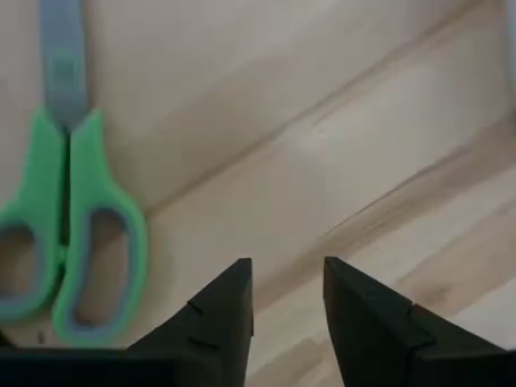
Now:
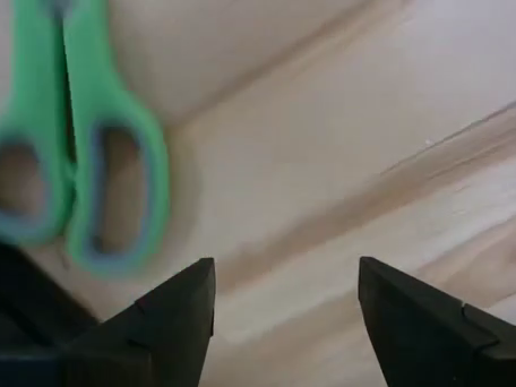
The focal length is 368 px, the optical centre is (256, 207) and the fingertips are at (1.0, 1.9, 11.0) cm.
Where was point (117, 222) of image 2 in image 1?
[97, 294]
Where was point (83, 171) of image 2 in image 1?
[74, 248]
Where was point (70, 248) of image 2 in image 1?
[54, 320]
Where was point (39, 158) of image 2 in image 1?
[35, 237]
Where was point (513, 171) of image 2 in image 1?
[408, 234]
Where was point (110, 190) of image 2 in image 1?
[92, 267]
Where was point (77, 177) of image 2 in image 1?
[68, 254]
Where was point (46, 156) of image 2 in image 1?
[43, 235]
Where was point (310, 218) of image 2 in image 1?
[265, 279]
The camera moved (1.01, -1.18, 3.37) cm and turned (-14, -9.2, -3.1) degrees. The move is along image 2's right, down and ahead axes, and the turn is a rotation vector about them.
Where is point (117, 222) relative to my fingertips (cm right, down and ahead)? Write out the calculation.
Same point in image 1: (97, 294)
Lens distortion: small
Without the rotation = (97, 294) rotated by (14, 9.2, 3.1) degrees = (164, 194)
Parallax in x = 164 - 117 = 47 px
Pixels from centre = 164 - 256 = -92 px
Depth = (focal length * move right - pixels from centre * move ahead) / parallax = (368 * 1.01 - (-92) * 3.37) / 47 = (371.68 - (-310.04)) / 47 = 681.72 / 47 = 14.5 cm
Right of the camera = (x - centre x) * depth / focal length = (117 - 256) * 14.5 / 368 = -5.5 cm
Down from the camera = (y - centre y) * depth / focal length = (222 - 207) * 14.5 / 368 = 0.6 cm
Offset = (right, down, depth) - fingertips = (-5.5, 0.6, 14.5) - (1.0, 1.9, 11.0) = (-6.5, -1.3, 3.5) cm
Between the fingers? no
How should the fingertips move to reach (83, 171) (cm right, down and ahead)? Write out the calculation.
Same point in image 1: (74, 248)
Lens distortion: small
Without the rotation = (74, 248) rotated by (14, 9.2, 3.1) degrees = (143, 150)
Parallax in x = 143 - 83 = 60 px
Pixels from centre = 143 - 256 = -113 px
Depth = (focal length * move right - pixels from centre * move ahead) / parallax = (368 * 1.01 - (-113) * 3.37) / 60 = (371.68 - (-380.81)) / 60 = 752.49 / 60 = 12.5 cm
Right of the camera = (x - centre x) * depth / focal length = (83 - 256) * 12.5 / 368 = -5.9 cm
Down from the camera = (y - centre y) * depth / focal length = (171 - 207) * 12.5 / 368 = -1.2 cm
Offset = (right, down, depth) - fingertips = (-5.9, -1.2, 12.5) - (1.0, 1.9, 11.0) = (-6.9, -3.1, 1.5) cm
Between the fingers? no
